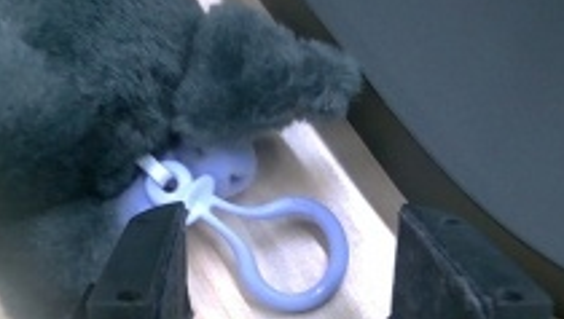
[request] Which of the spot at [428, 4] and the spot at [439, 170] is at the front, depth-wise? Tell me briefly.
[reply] The spot at [439, 170], by the look of it.
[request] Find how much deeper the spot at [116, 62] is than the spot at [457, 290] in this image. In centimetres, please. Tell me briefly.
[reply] About 4.5 centimeters.
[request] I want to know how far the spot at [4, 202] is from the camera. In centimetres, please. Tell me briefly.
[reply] Approximately 12.5 centimeters.
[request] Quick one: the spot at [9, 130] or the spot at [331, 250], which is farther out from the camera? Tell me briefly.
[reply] Looks like the spot at [331, 250].
